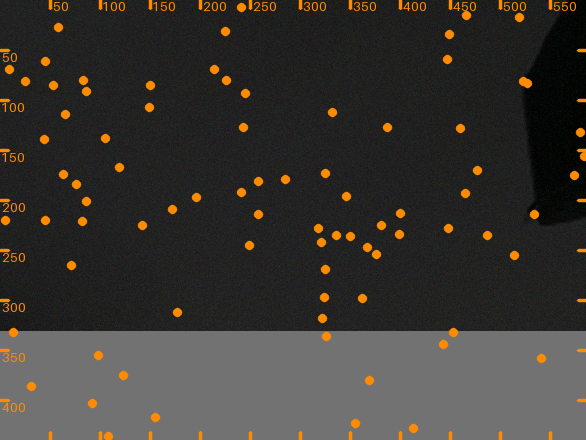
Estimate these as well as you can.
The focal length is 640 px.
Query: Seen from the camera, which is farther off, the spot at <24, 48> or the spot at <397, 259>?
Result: The spot at <397, 259>
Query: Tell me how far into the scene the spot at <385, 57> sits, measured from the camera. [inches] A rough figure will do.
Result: 8 inches
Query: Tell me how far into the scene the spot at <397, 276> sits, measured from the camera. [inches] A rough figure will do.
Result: 11 inches
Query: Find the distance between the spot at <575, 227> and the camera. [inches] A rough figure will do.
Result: 10 inches
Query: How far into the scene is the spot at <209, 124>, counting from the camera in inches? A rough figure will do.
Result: 9 inches
